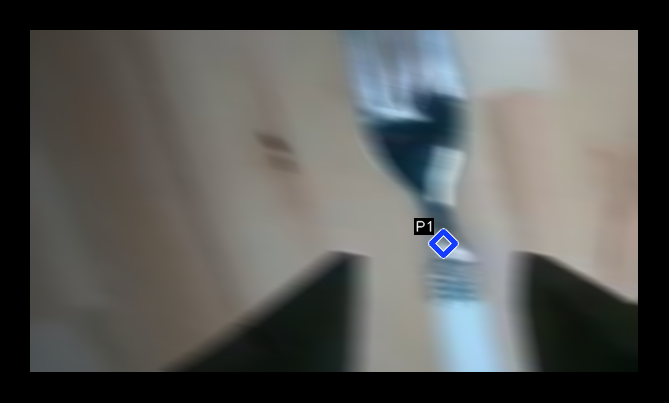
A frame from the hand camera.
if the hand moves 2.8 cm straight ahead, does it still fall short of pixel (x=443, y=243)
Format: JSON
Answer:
{"result": true}
